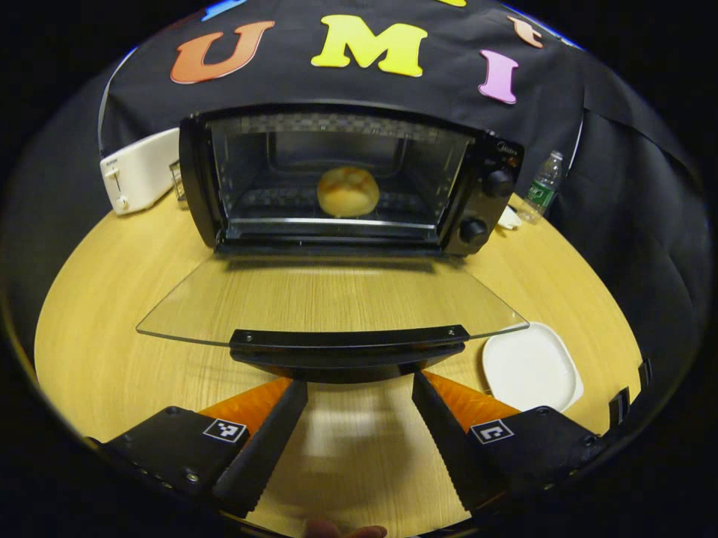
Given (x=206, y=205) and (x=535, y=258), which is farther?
(x=535, y=258)

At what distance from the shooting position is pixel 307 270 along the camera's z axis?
0.26m

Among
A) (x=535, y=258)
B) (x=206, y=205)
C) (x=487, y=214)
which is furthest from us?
(x=535, y=258)

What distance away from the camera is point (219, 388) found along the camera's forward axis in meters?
0.14

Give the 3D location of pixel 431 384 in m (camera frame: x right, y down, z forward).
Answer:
(0.041, 0.075, 0.118)

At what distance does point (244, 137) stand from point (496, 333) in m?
0.37

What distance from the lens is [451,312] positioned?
229mm

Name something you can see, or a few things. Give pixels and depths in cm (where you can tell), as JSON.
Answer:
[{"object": "wooden table", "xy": [114, 314]}, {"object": "door handle", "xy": [349, 345], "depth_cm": 11.2}, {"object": "oven", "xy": [283, 152]}]

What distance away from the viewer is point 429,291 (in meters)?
0.25

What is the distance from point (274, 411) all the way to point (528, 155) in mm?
991

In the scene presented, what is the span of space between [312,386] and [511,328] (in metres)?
0.21

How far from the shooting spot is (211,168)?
17.6 centimetres

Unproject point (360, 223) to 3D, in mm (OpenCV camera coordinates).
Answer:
(1, -56, 252)

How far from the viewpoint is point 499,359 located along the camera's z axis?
18.4 centimetres

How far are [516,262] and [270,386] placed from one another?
364 mm

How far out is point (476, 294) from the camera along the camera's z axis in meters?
0.25

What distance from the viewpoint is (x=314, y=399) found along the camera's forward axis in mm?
154

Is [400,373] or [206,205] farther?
[206,205]
